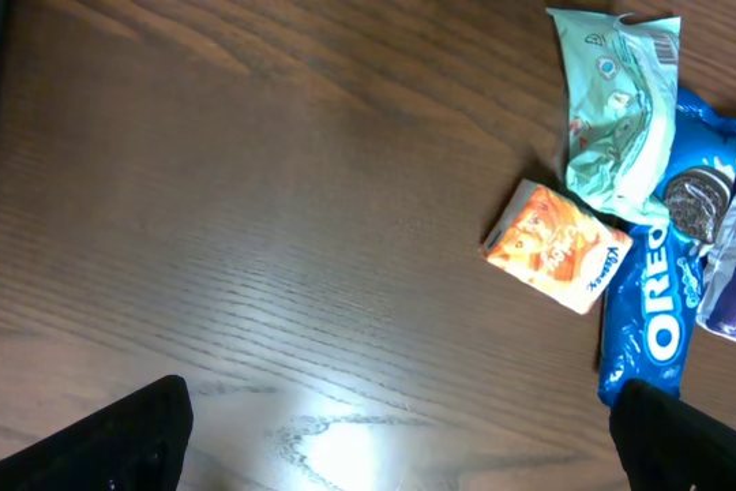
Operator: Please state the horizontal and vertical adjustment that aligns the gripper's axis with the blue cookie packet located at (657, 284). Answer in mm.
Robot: The gripper should go 156 millimetres to the right and 65 millimetres down.
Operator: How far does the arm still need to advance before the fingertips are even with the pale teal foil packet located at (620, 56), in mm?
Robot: 173 millimetres ahead.
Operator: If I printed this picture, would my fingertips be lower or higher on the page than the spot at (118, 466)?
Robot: The fingertips are higher in the picture.
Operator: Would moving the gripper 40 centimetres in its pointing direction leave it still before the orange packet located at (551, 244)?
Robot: no
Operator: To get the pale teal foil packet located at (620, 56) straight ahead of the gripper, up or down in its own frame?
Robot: Shift up.
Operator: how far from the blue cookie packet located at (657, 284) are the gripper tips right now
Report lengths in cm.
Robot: My estimate: 23.0 centimetres.
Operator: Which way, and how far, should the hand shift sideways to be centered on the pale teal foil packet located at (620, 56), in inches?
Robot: 4.5 inches to the right, roughly.
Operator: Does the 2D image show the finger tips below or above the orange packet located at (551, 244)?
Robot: In the 2D image, the finger tips are below the orange packet located at (551, 244).
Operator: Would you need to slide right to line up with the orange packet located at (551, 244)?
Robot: yes
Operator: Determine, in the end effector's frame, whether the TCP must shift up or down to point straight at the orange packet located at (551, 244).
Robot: For pointing at the orange packet located at (551, 244), the required vertical shift in the gripper frame is down.
